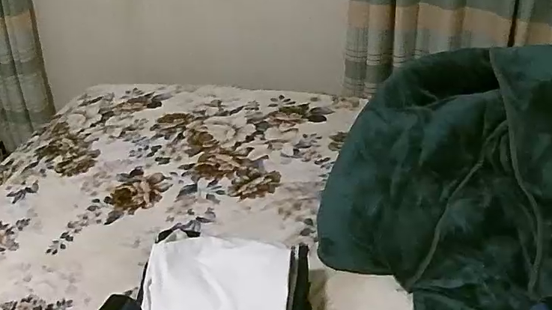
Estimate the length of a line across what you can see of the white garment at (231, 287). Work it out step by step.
Real size ≈ 23.9 cm
Opposite edges: (144, 281), (288, 291)
Size in pixels = √((288 − 144)² + (291 − 281)²) = 144 px
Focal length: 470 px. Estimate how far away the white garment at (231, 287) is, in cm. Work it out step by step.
Distance = focal length × real size / size in pixels = 470 × 23.9 / 144 = 78.0 cm
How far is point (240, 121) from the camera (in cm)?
137.9
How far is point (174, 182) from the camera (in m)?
1.13
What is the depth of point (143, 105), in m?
1.45
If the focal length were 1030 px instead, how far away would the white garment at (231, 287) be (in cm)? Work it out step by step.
Distance = focal length × real size / size in pixels = 1030 × 23.9 / 144 = 171.0 cm
